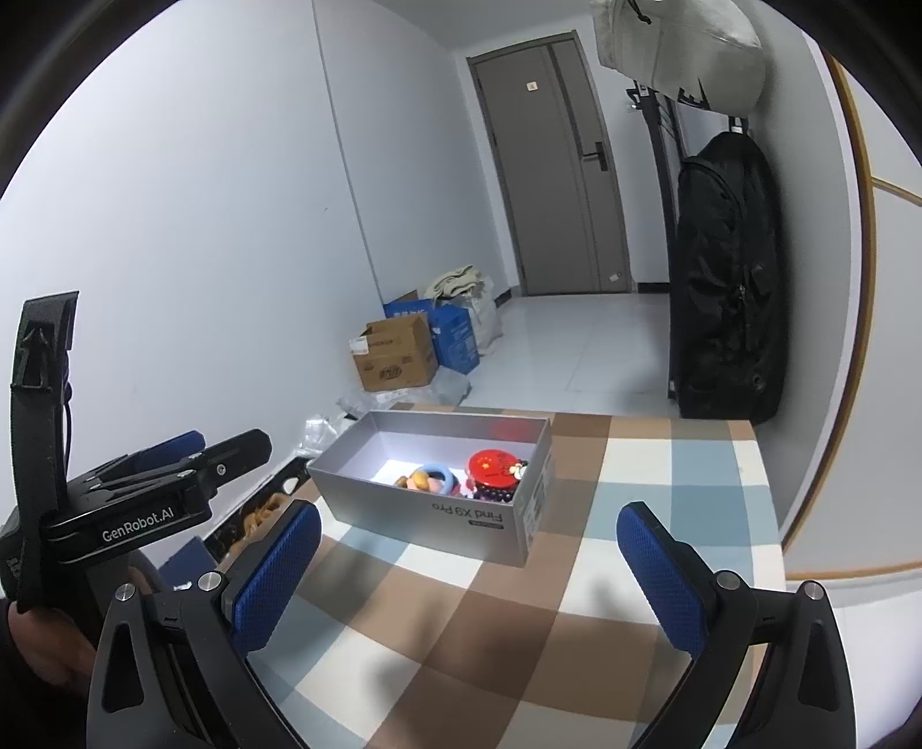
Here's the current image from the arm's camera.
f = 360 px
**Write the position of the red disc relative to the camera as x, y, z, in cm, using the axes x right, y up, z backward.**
(1.6, -5.1, -27.1)

